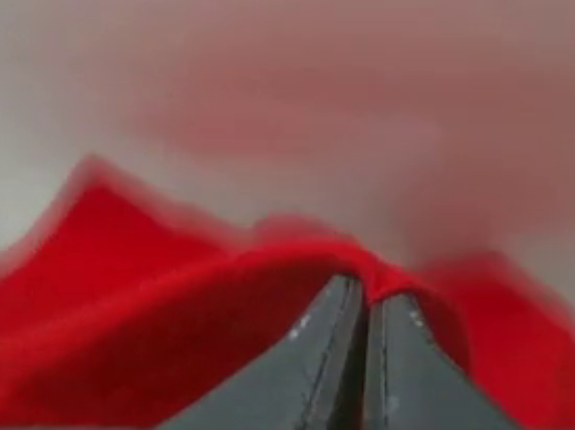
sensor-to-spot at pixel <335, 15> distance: 56.1 cm.
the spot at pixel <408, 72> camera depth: 56.3 cm.
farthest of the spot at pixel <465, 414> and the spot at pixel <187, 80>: The spot at pixel <187, 80>.
